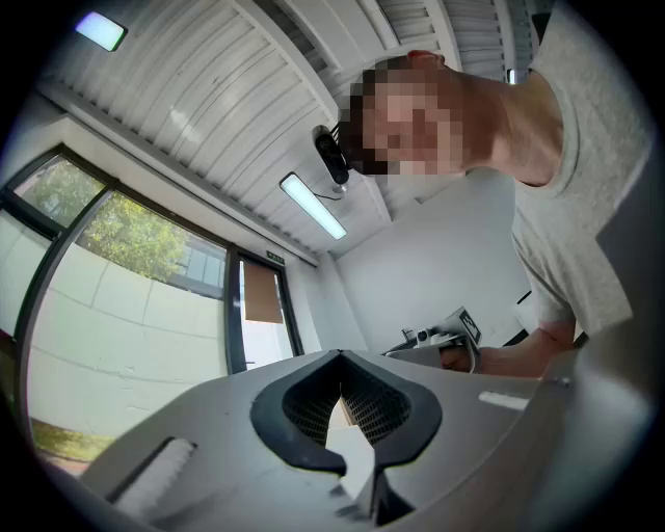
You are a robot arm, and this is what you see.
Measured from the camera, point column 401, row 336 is 197 cm away.
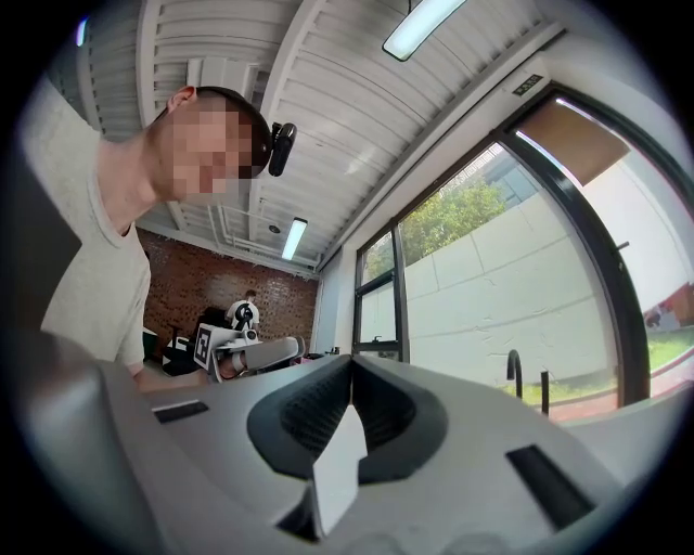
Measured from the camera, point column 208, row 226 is 253 cm away.
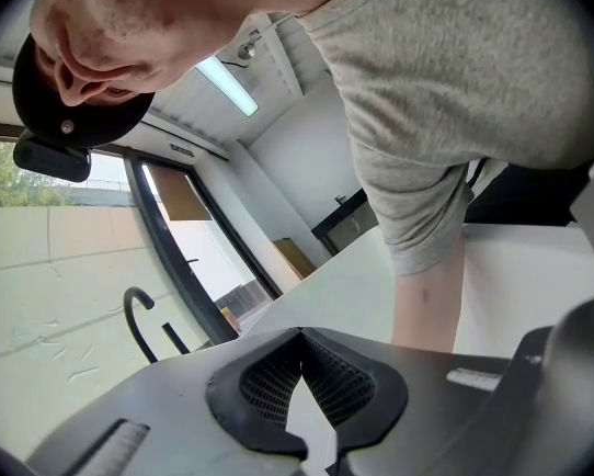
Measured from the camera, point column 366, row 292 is 64 cm away.
